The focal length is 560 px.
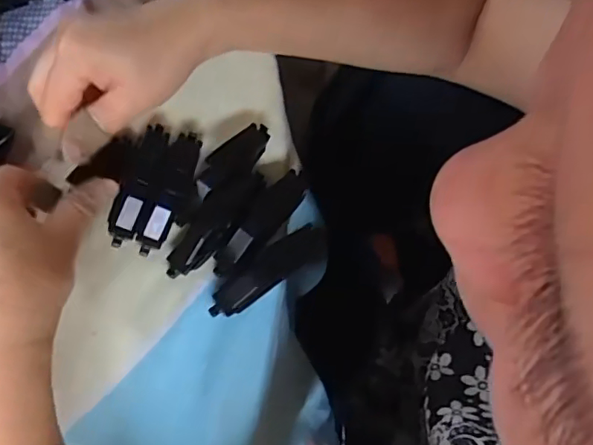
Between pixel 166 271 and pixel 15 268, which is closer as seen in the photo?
pixel 15 268

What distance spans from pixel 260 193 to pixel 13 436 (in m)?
0.18

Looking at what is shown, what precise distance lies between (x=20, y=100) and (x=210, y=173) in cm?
14.8

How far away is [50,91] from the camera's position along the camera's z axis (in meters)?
0.31

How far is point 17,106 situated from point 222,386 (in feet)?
0.76

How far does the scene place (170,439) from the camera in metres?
0.29

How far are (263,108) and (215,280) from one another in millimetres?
122

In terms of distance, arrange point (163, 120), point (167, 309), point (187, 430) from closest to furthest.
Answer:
1. point (187, 430)
2. point (167, 309)
3. point (163, 120)

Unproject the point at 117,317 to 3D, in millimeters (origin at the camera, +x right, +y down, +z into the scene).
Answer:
(-106, 56, 327)

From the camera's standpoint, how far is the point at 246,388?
1.053 ft

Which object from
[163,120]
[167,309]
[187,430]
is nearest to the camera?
[187,430]

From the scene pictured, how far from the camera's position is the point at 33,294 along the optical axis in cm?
25.5

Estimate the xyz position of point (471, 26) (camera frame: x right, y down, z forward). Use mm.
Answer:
(114, -128, 376)

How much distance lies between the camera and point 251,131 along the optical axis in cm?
35.9

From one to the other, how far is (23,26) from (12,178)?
0.531 ft

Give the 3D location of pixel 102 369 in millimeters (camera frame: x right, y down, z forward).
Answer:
(-113, 85, 322)

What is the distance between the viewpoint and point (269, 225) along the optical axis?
13.08 inches

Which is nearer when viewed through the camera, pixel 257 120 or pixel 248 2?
pixel 248 2

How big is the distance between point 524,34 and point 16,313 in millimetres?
342

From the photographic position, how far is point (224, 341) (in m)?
0.32

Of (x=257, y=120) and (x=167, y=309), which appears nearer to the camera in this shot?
(x=167, y=309)

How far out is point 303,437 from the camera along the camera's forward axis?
419 mm

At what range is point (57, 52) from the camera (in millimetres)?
306
